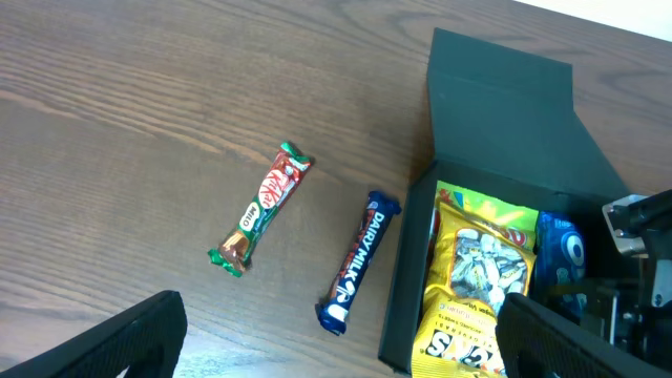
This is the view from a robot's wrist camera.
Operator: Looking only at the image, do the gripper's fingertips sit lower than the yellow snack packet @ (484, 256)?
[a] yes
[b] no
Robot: [a]
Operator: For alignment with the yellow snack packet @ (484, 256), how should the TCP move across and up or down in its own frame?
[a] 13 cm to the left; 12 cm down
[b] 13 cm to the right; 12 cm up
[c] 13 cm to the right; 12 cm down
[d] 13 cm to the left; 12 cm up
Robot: [c]
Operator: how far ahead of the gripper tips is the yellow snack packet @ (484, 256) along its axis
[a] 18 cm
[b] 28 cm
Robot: [a]
